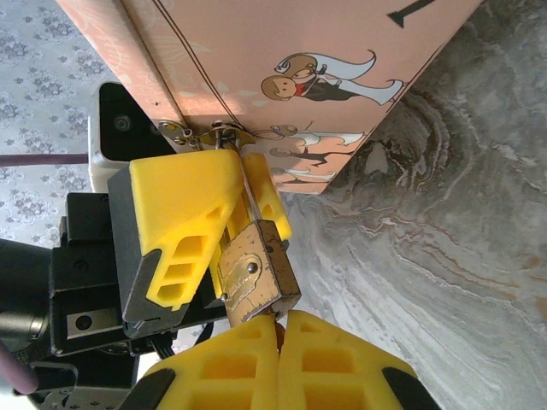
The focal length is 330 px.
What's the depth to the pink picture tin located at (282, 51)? It's about 79mm away.
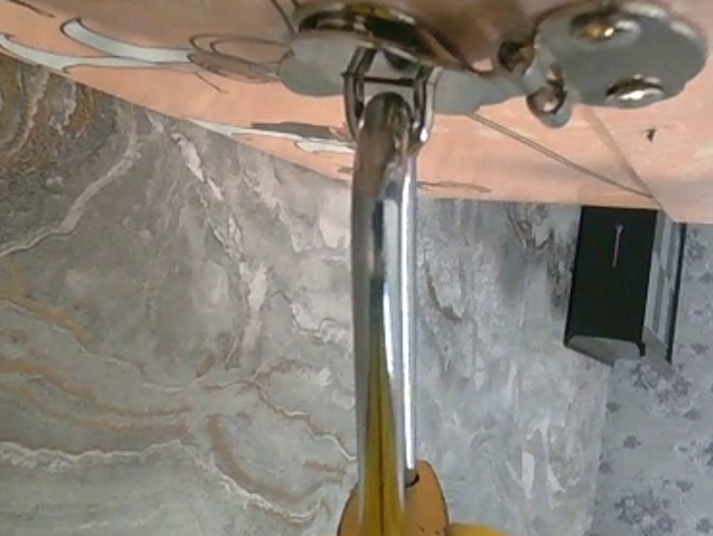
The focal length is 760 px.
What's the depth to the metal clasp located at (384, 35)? It's about 67mm away.
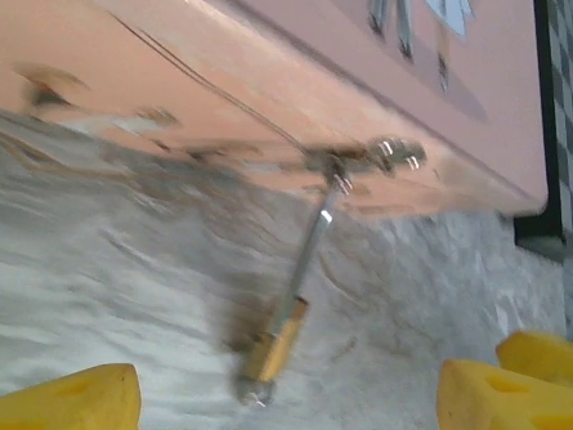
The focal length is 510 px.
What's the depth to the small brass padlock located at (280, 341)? It's about 178mm away.
